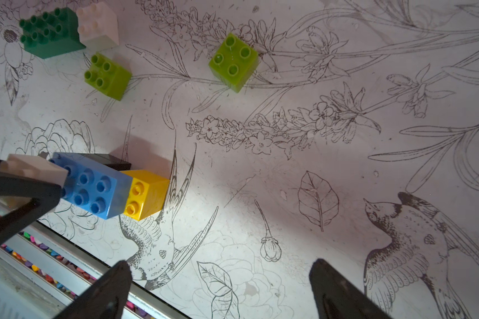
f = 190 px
To get the lime lego brick @ x=234, y=61 onto the long blue brick @ x=96, y=186, is the required image direction down or up?
down
Locate the long blue brick @ x=96, y=186 first; is the lime lego brick @ x=234, y=61 on its left or right side in the image?
right
To sit in the horizontal centre of the image, should the white brick @ x=96, y=16 move right or left?
right
Relative to the white brick @ x=96, y=16, is the long blue brick @ x=96, y=186 up or down in the image?
down
